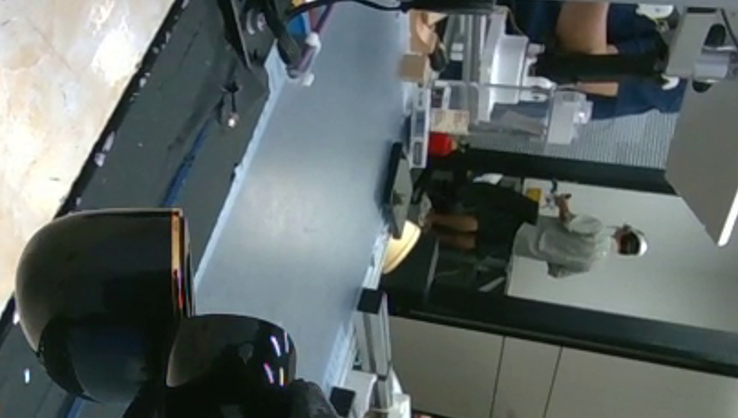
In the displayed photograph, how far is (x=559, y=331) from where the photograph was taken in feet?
14.303

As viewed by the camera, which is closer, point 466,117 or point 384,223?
point 384,223

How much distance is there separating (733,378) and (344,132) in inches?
161.12

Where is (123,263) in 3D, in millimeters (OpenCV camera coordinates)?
(-40, 9, 124)

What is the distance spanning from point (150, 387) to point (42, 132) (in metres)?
0.178

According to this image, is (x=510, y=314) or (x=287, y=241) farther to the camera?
(x=510, y=314)

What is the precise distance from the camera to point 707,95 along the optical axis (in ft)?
3.791

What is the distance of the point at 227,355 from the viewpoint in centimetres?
12.4

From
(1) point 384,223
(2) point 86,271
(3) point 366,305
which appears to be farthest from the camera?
(1) point 384,223

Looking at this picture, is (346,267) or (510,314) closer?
(346,267)

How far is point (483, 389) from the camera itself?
4429 millimetres

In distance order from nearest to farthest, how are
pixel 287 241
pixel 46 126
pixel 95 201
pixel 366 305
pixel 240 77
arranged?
1. pixel 46 126
2. pixel 95 201
3. pixel 240 77
4. pixel 287 241
5. pixel 366 305

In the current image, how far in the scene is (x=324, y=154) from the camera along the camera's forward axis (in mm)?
645

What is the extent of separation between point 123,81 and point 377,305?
56.2cm

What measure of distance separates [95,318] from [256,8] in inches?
13.58

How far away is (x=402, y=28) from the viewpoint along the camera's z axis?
0.884 meters

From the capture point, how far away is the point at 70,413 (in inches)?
12.33

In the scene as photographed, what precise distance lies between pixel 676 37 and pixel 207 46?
2.518 feet

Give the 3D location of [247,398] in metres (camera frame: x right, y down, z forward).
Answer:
(-0.020, 0.031, 0.124)

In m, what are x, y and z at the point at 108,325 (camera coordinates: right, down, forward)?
(-0.043, 0.019, 0.124)

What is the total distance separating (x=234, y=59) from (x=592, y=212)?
4343mm

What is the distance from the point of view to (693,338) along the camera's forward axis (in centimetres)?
435.6

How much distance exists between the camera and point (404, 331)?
177.31 inches
